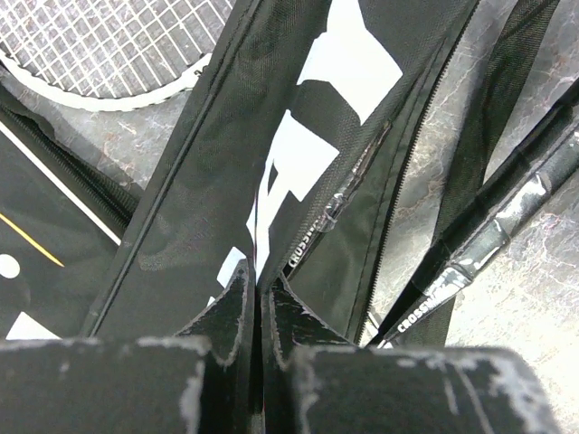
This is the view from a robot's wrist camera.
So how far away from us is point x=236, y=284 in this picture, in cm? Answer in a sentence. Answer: The z-distance from the camera to point x=236, y=284 is 11.2 centimetres.
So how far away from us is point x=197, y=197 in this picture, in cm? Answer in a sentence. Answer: The z-distance from the camera to point x=197, y=197 is 22.6 centimetres.
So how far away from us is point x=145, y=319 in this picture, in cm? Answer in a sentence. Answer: The z-distance from the camera to point x=145, y=319 is 23.4 centimetres.
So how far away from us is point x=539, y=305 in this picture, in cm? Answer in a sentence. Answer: The z-distance from the camera to point x=539, y=305 is 24.1 centimetres.
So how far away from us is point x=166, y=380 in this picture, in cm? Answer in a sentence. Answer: The z-distance from the camera to point x=166, y=380 is 3.1 centimetres.
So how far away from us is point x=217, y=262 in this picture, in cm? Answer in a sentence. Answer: The z-distance from the camera to point x=217, y=262 is 22.7 centimetres.
